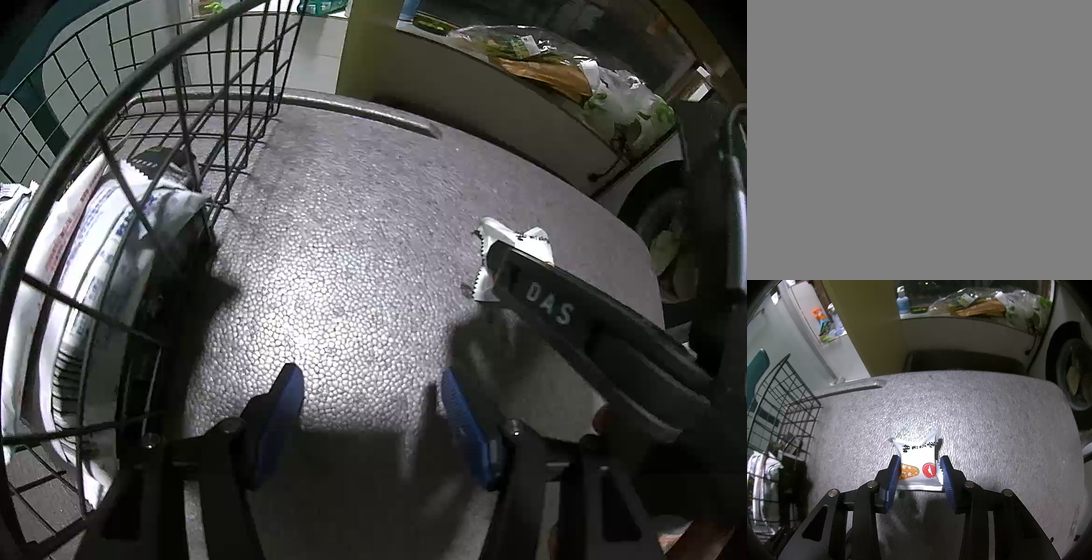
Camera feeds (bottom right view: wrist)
Judging from the image, how far is the white snack packet located at (917,458) from the grey pebbled table located at (994,413) in inches? Tell me briefly.
=> Straight line: 3.9 inches.
Can you tell how far the grey pebbled table located at (994,413) is from the camera in inches? Tell me briefly.
=> Maybe 5.2 inches.
Work out how far the spot at (868,494) is from the camera's viewpoint. Use inches. Tell me briefly.
=> 2.6 inches.
In terms of depth, which comes first from the camera: the white snack packet located at (917,458) or the spot at (1012,353)? Answer in a sentence.
=> It's the white snack packet located at (917,458).
Quick one: depth of the spot at (992,416) in inches? Tell me briefly.
=> Close to 5.1 inches.
What is the distance between the camera and the spot at (897,511) in inches? Tell me briefly.
=> Approximately 4.4 inches.
Roughly how far is the spot at (842,397) from the spot at (992,416) in the actual scene in inches? Answer in a sentence.
=> It comes to 8.3 inches.
